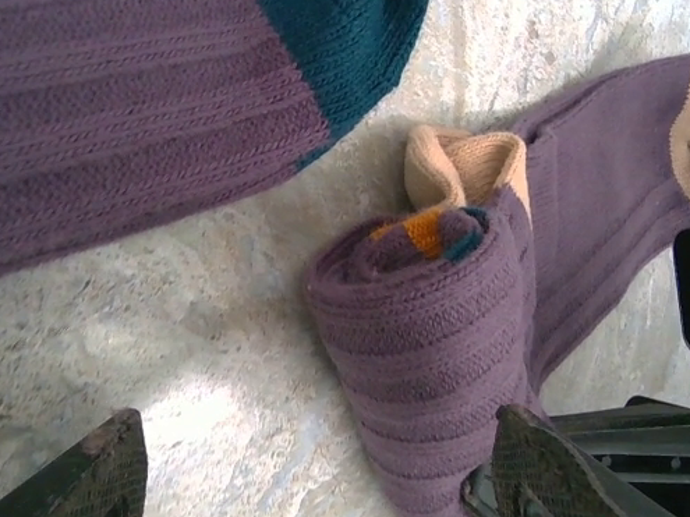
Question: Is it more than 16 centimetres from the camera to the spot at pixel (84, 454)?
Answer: No.

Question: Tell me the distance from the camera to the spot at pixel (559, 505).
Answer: 7.3 centimetres.

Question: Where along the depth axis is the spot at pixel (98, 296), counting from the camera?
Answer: 9.5 centimetres.

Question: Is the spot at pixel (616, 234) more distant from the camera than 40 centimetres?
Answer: No.

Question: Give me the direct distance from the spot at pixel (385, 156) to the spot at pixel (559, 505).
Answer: 9.0 centimetres.

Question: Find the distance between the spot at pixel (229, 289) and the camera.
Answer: 11.3 centimetres.

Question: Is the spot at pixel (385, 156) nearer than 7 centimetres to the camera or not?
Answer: No.

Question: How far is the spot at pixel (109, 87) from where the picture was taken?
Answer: 8.1 centimetres.

